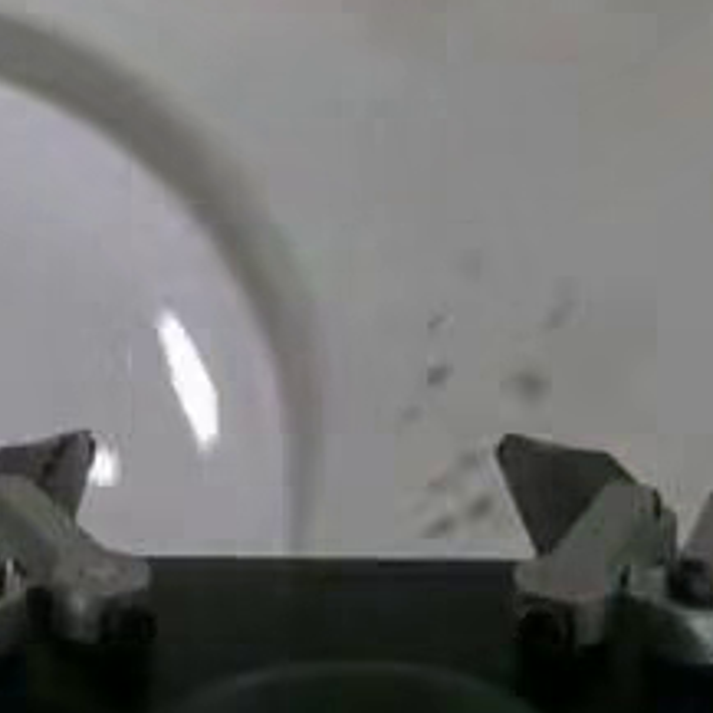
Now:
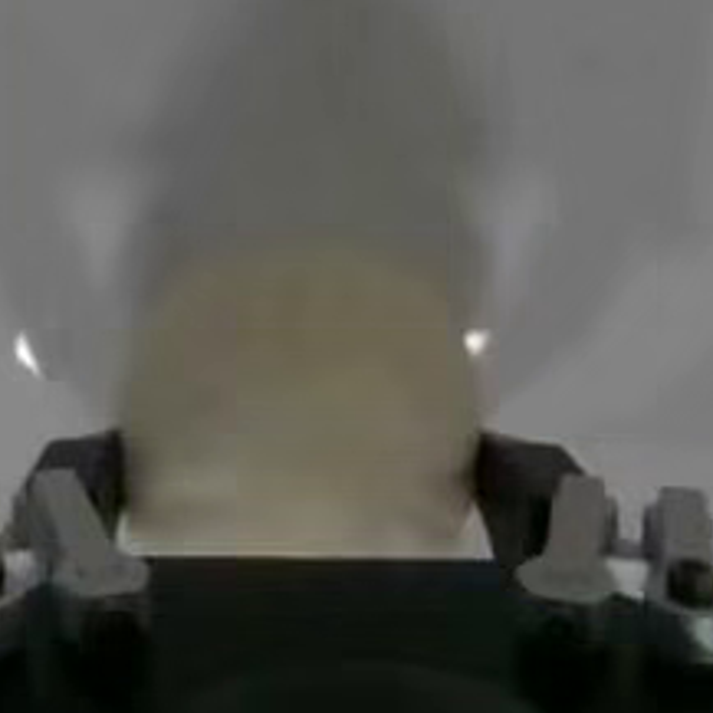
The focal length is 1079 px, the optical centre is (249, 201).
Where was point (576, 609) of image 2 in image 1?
on the gripper
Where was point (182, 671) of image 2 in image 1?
on the gripper
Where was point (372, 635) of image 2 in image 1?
on the gripper
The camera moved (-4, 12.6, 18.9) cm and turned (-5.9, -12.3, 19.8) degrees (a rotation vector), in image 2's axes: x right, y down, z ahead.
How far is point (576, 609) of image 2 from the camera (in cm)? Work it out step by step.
Same point in image 1: it moves with the camera, so can't triangulate
Estimated depth ≈ 14.8 cm
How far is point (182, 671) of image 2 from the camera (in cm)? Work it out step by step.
Same point in image 1: it moves with the camera, so can't triangulate
Estimated depth ≈ 14.1 cm
